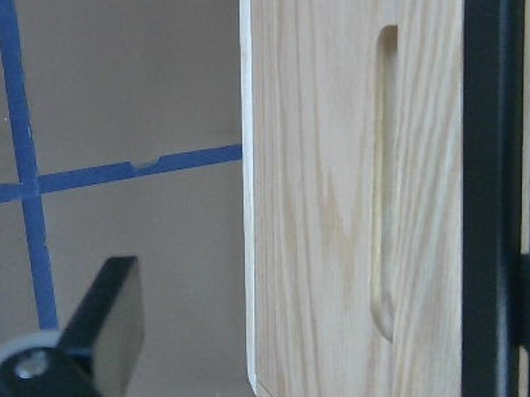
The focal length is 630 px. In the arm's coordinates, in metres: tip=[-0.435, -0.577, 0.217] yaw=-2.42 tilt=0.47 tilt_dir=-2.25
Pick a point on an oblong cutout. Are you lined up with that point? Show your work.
Oblong cutout: at (386, 177)
Going straight down, the gripper lands at: (139, 147)
Error right in the picture ≈ 0.063 m
Error up in the picture ≈ 0.005 m, after correcting for the viewing angle (in raw pixels, the point is below the landing spot)
Picture right, in the arm's axes = (cos(yaw), sin(yaw)) = (cos(-2.42), sin(-2.42)) = (-0.751, -0.661)
Picture up, in the arm's axes = (-sin(yaw), cos(yaw)) = (0.661, -0.751)
Move = error right × picture right + error up × picture up = 0.063 × (-0.751, -0.661) + 0.005 × (0.661, -0.751) = (-0.044, -0.045) m
Goal = tip + move = (-0.435, -0.577) + (-0.044, -0.045) = (-0.479, -0.622) m
Distance to move = √((-0.044)² + (-0.045)²) = 0.063 m
Lined up (within 0.02 m)? 0.063 ≥ 0.02, so no
